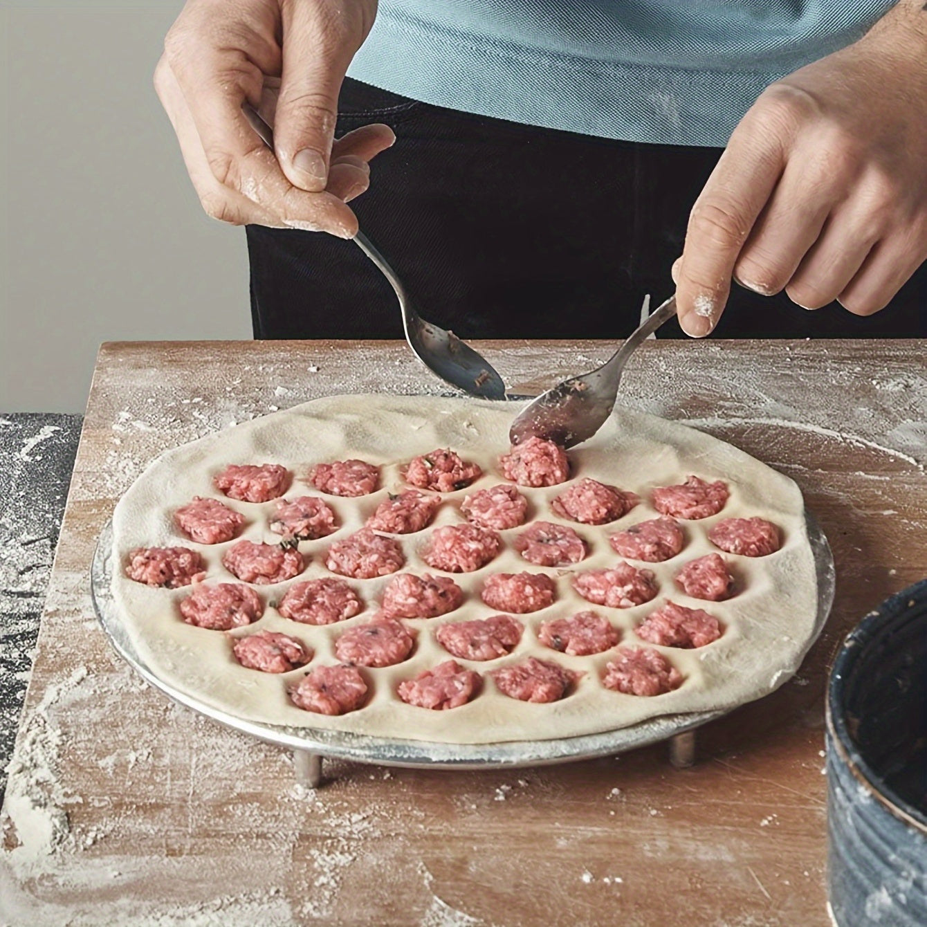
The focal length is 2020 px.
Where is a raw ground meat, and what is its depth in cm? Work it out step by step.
Pixel: (616, 586)
Edge pixels: (573, 586), (656, 586)
Apparent size = 656 − 573 = 83 px
Physical size ≈ 2.7 cm
Depth = focal length × physical size / apparent size = 2020 × 2.7 / 83 = 65.7 cm
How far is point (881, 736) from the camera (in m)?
0.542
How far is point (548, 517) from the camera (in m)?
0.694
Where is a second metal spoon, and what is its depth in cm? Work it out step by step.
Pixel: (414, 326)
Edge pixels: (242, 108), (487, 398)
Apparent size = √((487 − 242)² + (398 − 108)²) = 380 px
Physical size ≈ 14.5 cm
Depth = focal length × physical size / apparent size = 2020 × 14.5 / 380 = 77.1 cm
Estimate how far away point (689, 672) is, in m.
0.609
